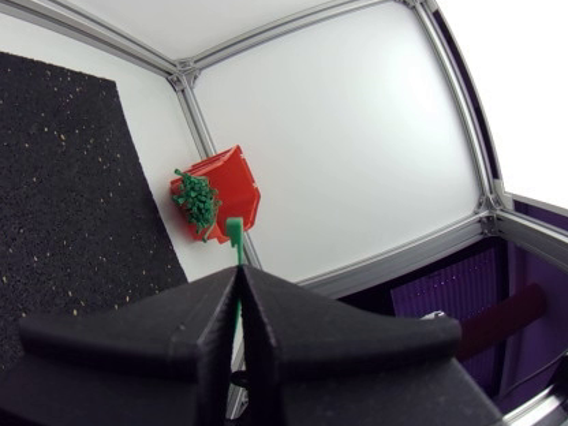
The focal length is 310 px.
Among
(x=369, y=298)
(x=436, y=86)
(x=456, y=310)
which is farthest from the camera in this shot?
(x=456, y=310)

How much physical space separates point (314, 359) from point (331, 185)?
32.57 inches

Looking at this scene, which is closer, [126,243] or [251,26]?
[126,243]

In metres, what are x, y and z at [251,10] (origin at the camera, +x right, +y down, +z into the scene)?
(-0.063, -0.493, 0.636)

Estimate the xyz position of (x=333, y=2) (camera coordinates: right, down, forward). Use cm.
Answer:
(16.1, -57.7, 71.0)

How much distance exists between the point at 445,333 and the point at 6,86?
388mm

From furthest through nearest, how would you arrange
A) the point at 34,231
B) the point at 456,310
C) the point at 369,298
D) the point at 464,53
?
the point at 456,310 > the point at 369,298 > the point at 464,53 > the point at 34,231

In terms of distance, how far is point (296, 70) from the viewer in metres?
0.788

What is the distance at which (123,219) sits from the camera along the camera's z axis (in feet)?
1.250

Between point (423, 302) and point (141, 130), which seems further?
point (423, 302)

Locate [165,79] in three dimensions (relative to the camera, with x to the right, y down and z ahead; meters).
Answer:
(-0.315, -0.364, 0.743)

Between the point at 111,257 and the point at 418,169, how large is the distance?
0.793 m

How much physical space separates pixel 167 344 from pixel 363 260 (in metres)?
0.886

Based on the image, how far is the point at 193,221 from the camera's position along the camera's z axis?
1.571ft

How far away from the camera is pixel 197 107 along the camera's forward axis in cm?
80.4

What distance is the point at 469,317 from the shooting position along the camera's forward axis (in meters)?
2.378

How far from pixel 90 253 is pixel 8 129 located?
0.549ft

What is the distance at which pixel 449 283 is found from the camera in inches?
102.34

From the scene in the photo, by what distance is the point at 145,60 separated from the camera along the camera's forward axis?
0.598 metres

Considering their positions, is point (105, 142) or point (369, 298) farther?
point (369, 298)

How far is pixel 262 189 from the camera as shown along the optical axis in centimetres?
86.4

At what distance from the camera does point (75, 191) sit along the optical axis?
300 mm

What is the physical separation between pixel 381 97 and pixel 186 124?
21.57 inches
